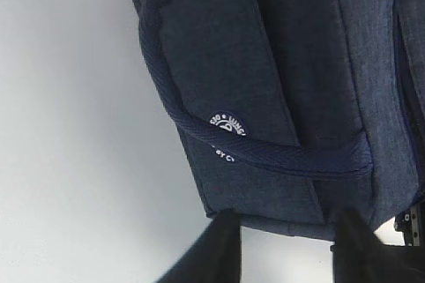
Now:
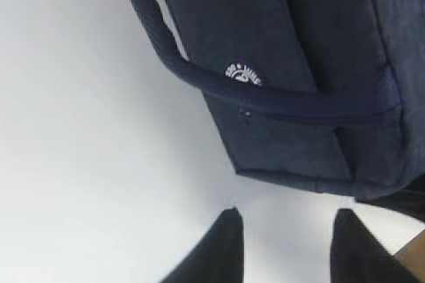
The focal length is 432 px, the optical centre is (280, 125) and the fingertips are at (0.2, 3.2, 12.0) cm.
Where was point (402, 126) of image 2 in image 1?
[372, 182]
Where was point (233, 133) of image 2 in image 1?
[210, 176]
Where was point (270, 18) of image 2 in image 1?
[259, 77]
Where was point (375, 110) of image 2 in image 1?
[350, 168]
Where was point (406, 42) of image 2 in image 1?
[378, 110]
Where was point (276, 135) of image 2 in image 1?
[256, 181]
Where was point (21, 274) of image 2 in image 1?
out of view
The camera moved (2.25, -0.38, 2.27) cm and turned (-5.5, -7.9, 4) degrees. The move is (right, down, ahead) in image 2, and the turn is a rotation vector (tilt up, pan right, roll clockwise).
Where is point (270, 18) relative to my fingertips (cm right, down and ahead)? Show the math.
Match in image 1: (259, 77)
Lens distortion: small
Corrected for the turn = (259, 77) rotated by (5.5, 7.9, -4) degrees = (314, 34)
Parallax in x = 314 - 270 = 44 px
Pixels from centre = 314 - 280 = 34 px
Depth = (focal length * move right - pixels from centre * move ahead) / parallax = (432 * 2.25 - 34 * 2.27) / 44 = (972 - 77.18) / 44 = 894.82 / 44 = 20.3 cm
Right of the camera = (x - centre x) * depth / focal length = (270 - 280) * 20.3 / 432 = -0.5 cm
Down from the camera = (y - centre y) * depth / focal length = (18 - 125) * 20.3 / 432 = -5.0 cm
Offset = (right, down, depth) - fingertips = (-0.5, -5.0, 20.3) - (0.2, 3.2, 12.0) = (-0.7, -8.2, 8.3) cm
Between the fingers? no
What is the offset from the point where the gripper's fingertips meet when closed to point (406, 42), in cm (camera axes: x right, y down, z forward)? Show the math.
Match in image 1: (378, 110)
Lens distortion: small
Corrected for the turn = (378, 110) rotated by (5.5, 7.9, -4) degrees = (441, 57)
Parallax in x = 441 - 406 = 35 px
Pixels from centre = 441 - 280 = 161 px
Depth = (focal length * move right - pixels from centre * move ahead) / parallax = (432 * 2.25 - 161 * 2.27) / 35 = (972 - 365.47) / 35 = 606.53 / 35 = 17.3 cm
Right of the camera = (x - centre x) * depth / focal length = (406 - 280) * 17.3 / 432 = 5.0 cm
Down from the camera = (y - centre y) * depth / focal length = (42 - 125) * 17.3 / 432 = -3.3 cm
Offset = (right, down, depth) - fingertips = (5.0, -3.3, 17.3) - (0.2, 3.2, 12.0) = (4.8, -6.5, 5.3) cm
Between the fingers? no
